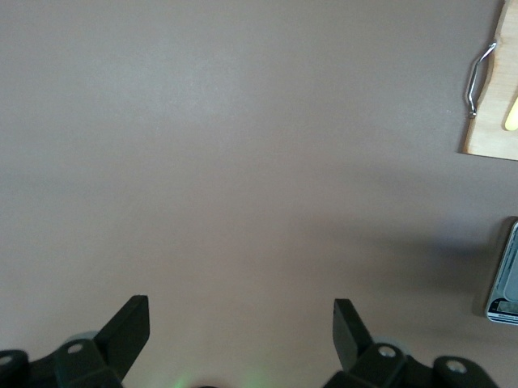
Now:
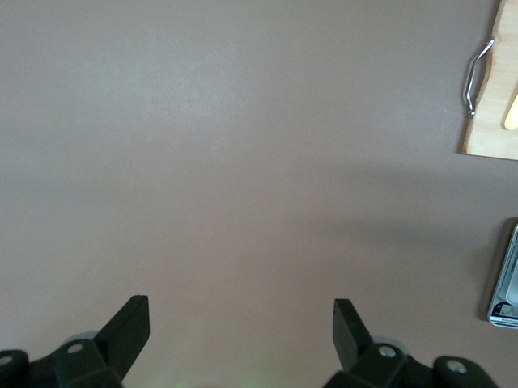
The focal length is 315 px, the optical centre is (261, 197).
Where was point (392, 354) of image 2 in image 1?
on the gripper
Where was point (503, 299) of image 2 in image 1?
[501, 295]
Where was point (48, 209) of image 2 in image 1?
[57, 202]
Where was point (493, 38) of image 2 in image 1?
[495, 41]
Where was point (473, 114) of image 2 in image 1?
[474, 115]
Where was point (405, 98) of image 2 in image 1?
[409, 98]
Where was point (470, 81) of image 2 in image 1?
[472, 82]
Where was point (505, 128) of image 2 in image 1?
[505, 128]
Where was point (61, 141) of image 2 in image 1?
[71, 135]
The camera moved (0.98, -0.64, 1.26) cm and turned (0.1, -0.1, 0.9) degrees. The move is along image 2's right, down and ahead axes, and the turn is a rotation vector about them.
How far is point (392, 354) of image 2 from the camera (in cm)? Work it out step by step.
Match in image 1: it moves with the camera, so can't triangulate
Depth ≈ 10.3 cm
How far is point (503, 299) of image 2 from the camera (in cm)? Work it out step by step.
Match in image 1: (501, 295)
Lens distortion: small
Corrected for the turn = (501, 295) rotated by (-0.1, 0.1, -0.9) degrees = (504, 292)
Parallax in y = 292 - 299 = -7 px, too small to triangulate
Depth ≈ 54.9 cm
